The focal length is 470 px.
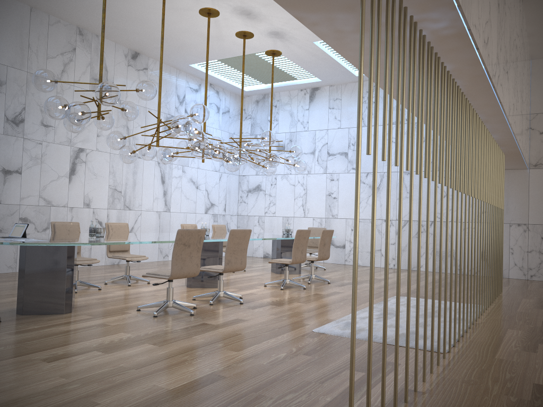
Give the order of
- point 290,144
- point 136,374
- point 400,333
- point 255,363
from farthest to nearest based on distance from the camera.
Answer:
1. point 290,144
2. point 400,333
3. point 255,363
4. point 136,374

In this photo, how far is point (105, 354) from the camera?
379cm

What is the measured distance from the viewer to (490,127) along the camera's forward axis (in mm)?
6413

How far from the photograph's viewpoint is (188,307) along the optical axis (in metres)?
5.91

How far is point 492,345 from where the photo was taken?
14.8ft

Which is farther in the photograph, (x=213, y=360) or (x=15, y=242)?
(x=15, y=242)

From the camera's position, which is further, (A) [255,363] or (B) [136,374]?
(A) [255,363]

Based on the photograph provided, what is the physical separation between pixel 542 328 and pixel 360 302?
7.43 feet

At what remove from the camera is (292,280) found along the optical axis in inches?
320

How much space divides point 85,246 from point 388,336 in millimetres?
7375

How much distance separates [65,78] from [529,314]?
362 inches

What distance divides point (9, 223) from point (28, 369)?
6.11m

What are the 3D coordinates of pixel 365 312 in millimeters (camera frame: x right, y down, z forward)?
(1174, 1359, 5864)

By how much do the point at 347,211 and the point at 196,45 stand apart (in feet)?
19.0

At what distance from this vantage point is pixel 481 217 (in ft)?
19.3

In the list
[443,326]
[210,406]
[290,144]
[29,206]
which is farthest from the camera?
[290,144]

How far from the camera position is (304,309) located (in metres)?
6.05

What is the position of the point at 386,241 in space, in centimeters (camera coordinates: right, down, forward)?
(64, 21, 260)

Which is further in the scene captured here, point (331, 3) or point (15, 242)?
point (15, 242)

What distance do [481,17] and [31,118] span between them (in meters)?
8.10

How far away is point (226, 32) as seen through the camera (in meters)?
9.78

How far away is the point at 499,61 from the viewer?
488 cm

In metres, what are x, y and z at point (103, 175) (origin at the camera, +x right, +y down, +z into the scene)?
(-3.70, -0.62, 10.33)
